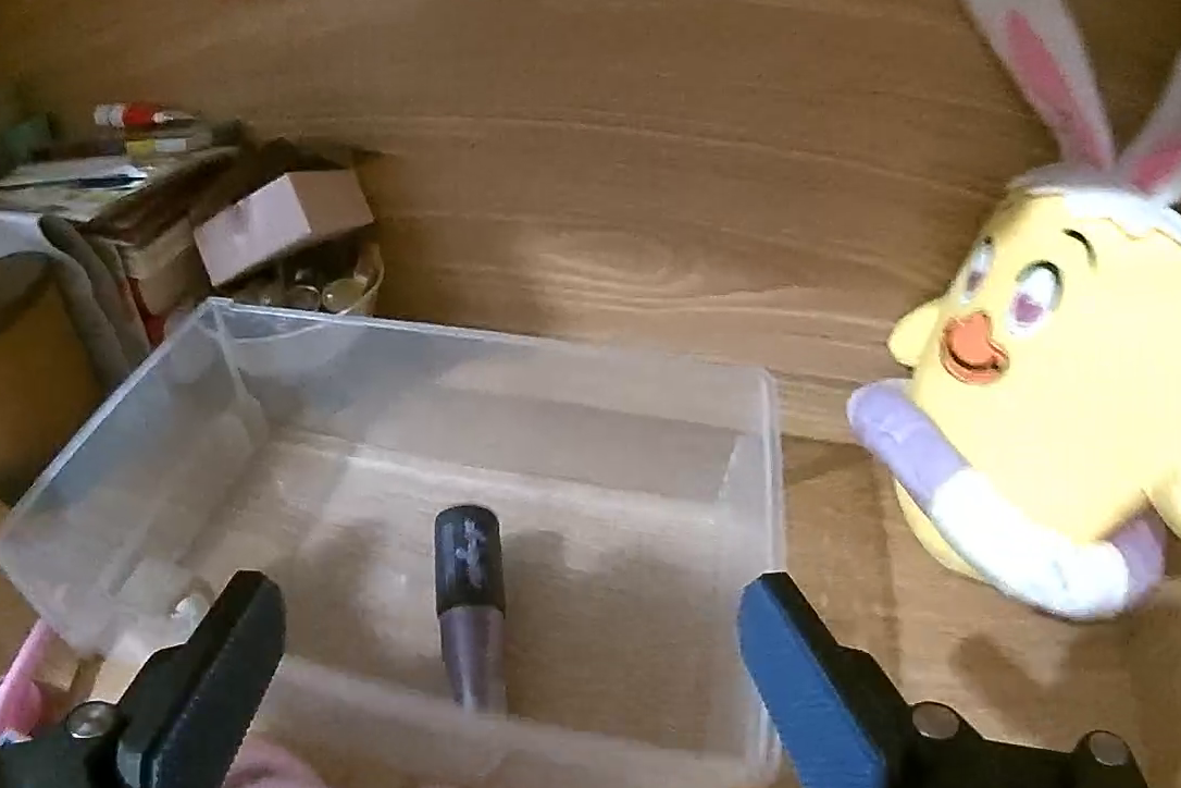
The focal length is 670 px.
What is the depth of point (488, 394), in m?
0.290
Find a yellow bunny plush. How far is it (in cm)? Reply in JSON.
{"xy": [1066, 405], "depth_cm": 17.2}
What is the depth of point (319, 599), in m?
0.265
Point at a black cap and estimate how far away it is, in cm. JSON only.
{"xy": [470, 607], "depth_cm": 23.0}
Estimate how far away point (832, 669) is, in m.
0.080
